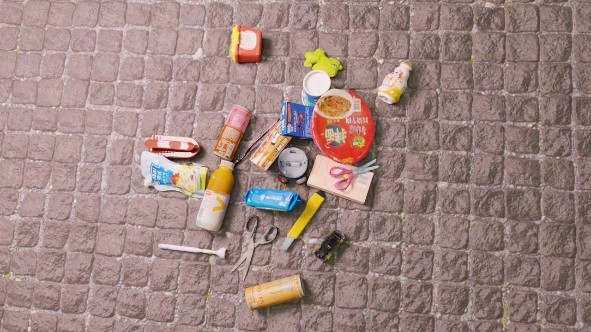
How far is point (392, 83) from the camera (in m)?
1.087
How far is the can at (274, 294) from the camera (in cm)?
107.8
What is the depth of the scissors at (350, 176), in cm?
109.7
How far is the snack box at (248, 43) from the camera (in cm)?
117.2
